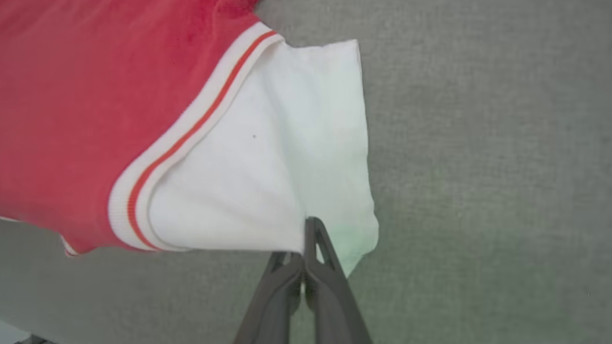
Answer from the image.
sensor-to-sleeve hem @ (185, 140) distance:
14.0cm
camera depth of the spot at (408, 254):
15.5cm
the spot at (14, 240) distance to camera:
21.6cm
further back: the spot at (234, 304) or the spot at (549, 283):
the spot at (234, 304)
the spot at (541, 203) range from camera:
14.2cm
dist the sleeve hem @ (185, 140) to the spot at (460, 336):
17.2cm
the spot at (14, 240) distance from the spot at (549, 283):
36.6cm
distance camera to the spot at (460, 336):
14.7cm
